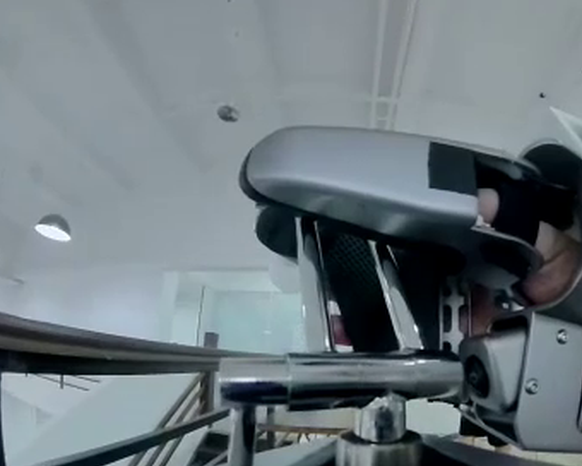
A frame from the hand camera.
**Question:** At what distance from the camera does point (149, 185) appear in m?
**Answer:** 4.70 meters or so.

**Question:** what is the distance from camera to point (185, 167) minus the distance to point (468, 79)
[m]
**Answer:** Just about 2.16 meters.

**Question:** Measured from the camera, is point (142, 244) farther than point (408, 93)? (yes/no)
**Answer:** yes

